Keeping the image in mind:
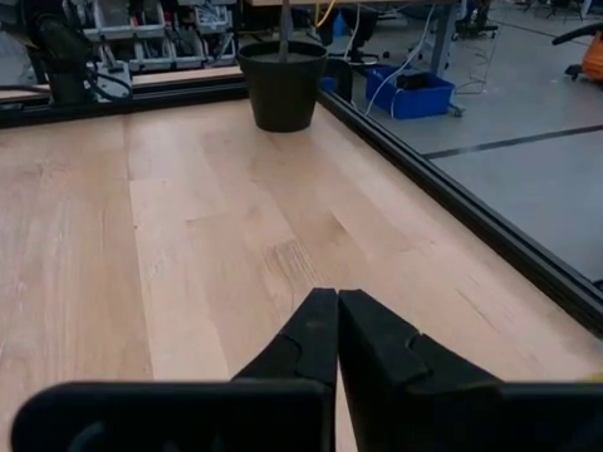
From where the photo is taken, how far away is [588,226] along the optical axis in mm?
1850

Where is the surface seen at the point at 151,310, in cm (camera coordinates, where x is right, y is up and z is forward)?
(-11.3, -6.4, 30.4)

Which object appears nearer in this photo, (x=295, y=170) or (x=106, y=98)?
(x=295, y=170)

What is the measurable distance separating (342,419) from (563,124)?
10.526 ft

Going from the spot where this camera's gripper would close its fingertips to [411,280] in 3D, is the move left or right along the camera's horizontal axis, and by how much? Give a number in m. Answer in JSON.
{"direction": "right", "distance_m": 0.081}

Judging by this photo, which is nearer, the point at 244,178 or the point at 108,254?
the point at 108,254

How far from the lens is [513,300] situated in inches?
12.57

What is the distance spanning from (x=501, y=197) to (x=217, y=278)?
6.620ft

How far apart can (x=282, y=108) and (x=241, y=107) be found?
0.424 ft

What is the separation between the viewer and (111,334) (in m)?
0.286

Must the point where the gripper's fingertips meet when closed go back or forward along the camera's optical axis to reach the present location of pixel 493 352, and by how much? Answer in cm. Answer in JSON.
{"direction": "forward", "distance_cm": 17.2}

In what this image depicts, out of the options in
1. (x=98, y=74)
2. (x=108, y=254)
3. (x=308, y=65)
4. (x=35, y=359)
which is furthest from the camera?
(x=98, y=74)

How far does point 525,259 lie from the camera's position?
34.2 centimetres

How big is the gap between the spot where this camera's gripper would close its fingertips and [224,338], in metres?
0.197

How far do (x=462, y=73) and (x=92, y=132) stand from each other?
12.120ft

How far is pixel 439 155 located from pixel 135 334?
7.786 ft

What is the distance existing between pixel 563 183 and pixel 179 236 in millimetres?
2338

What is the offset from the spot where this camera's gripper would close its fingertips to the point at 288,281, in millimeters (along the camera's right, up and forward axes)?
(-20, -26, 224)

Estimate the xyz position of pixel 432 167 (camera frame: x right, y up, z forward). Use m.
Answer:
(0.146, 0.065, 0.456)

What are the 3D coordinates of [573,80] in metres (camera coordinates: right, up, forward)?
(2.381, 1.272, 3.584)

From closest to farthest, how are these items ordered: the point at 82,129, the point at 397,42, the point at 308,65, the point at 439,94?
1. the point at 308,65
2. the point at 82,129
3. the point at 439,94
4. the point at 397,42

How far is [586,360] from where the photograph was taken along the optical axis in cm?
27.5

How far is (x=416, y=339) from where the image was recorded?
0.242 ft

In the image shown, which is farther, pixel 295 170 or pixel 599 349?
pixel 295 170

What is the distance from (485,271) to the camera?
0.345 m

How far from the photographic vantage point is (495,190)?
2.105m

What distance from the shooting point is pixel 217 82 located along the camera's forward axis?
0.688 m
